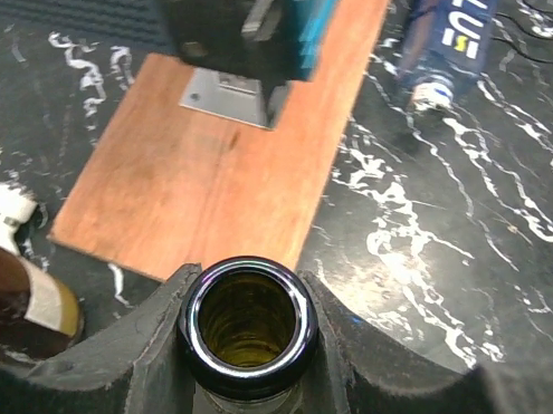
depth to the spot at column 180, row 288 = 11.7 cm
extra camera distance the spot at column 339, row 66 compared to the spot at column 353, row 402 = 43.1 cm
d(the spot at column 269, row 366, the spot at column 351, row 173) = 38.2 cm
